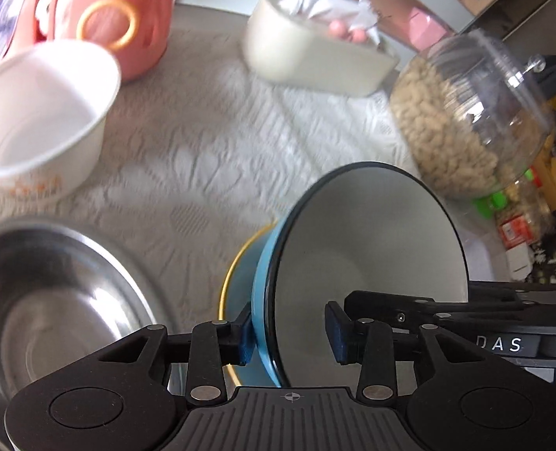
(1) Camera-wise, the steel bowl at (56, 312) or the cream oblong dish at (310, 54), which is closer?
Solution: The steel bowl.
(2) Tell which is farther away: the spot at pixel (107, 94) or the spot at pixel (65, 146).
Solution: The spot at pixel (107, 94).
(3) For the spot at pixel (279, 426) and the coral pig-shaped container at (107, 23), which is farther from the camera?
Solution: The coral pig-shaped container at (107, 23).
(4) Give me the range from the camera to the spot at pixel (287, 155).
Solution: Approx. 12.7 inches.
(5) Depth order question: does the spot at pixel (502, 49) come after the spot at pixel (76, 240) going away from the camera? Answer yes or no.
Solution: Yes.
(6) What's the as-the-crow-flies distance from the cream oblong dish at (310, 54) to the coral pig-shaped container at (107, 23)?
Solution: Approx. 9.6 inches.
